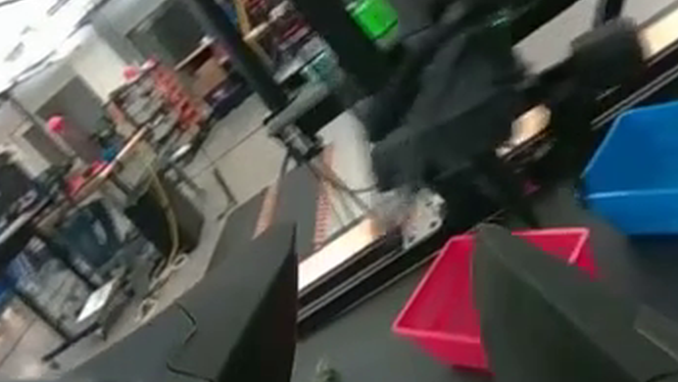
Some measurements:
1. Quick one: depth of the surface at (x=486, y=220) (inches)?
27.8 in
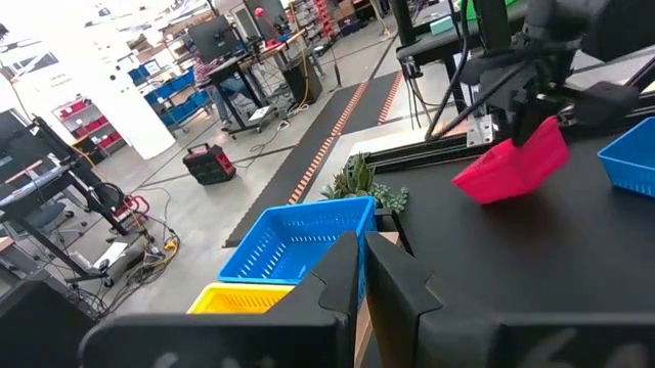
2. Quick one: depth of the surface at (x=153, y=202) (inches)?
156.2 in
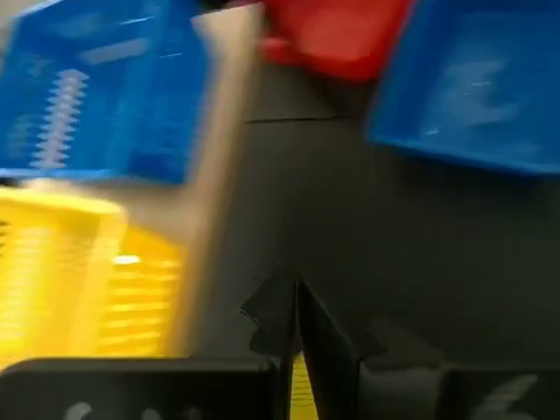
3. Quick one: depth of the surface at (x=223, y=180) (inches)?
8.9 in
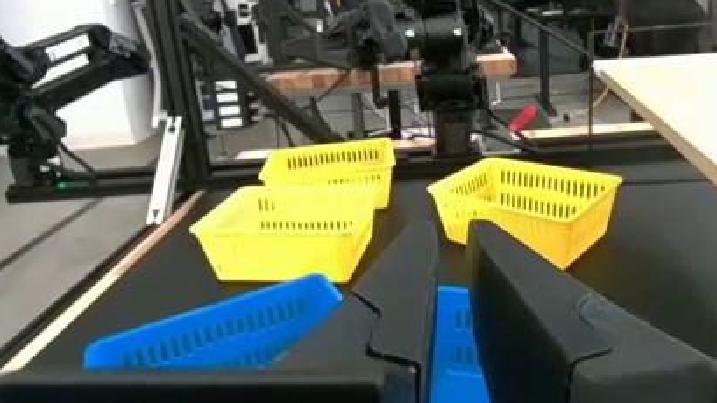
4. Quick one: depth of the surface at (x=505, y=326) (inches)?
3.2 in
